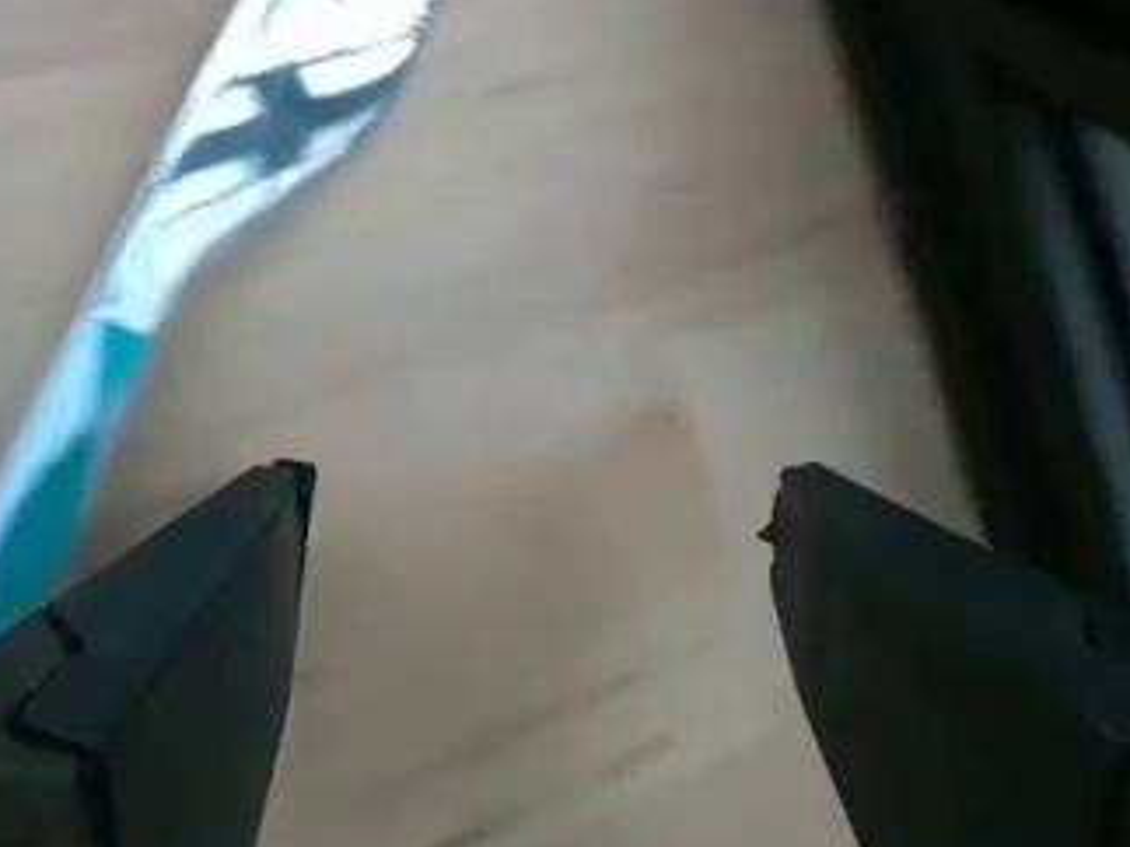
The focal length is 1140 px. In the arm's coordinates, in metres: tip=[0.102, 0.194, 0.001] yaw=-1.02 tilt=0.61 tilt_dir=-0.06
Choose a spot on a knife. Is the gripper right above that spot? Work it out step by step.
Knife: pixel (222, 180)
Spot straight below the gripper: (510, 517)
Gap right in the image ≈ -0.031 m
Gap up in the image ≈ 0.033 m
Image right, in the arm's axes = (cos(yaw), sin(yaw)) = (cos(-1.02), sin(-1.02)) = (0.523, -0.852)
Image up, in the arm's axes = (-sin(yaw), cos(yaw)) = (0.852, 0.523)
Move = gap right × image right + gap up × image up = -0.031 × (0.523, -0.852) + 0.033 × (0.852, 0.523) = (0.012, 0.044) m
Target = tip + move = (0.102, 0.194) + (0.012, 0.044) = (0.114, 0.238) m
Length of the move = √(0.012² + 0.044²) = 0.046 m
Lined up (within 0.02 m)? 0.046 ≥ 0.02, so no
